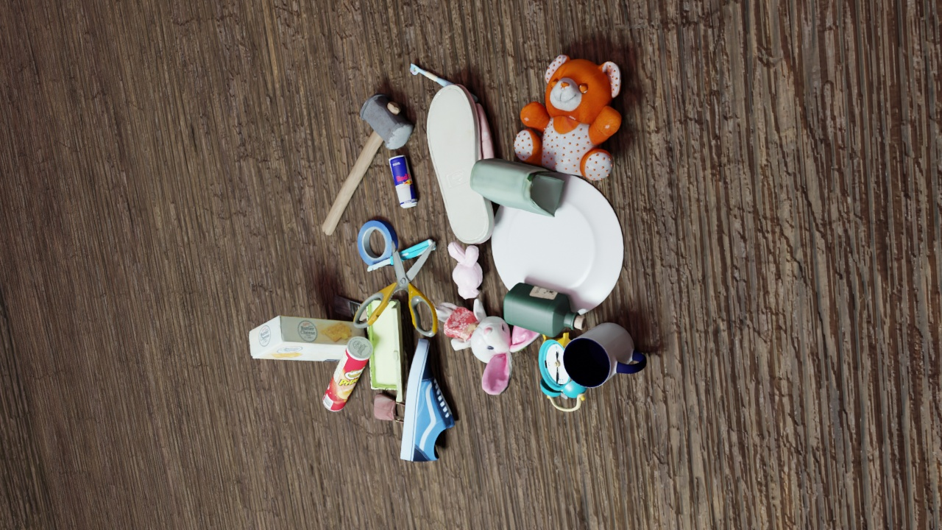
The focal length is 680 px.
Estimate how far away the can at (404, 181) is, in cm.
125.6
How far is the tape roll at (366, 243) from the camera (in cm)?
133.0
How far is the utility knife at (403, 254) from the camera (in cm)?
128.8
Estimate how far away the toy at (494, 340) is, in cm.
118.0
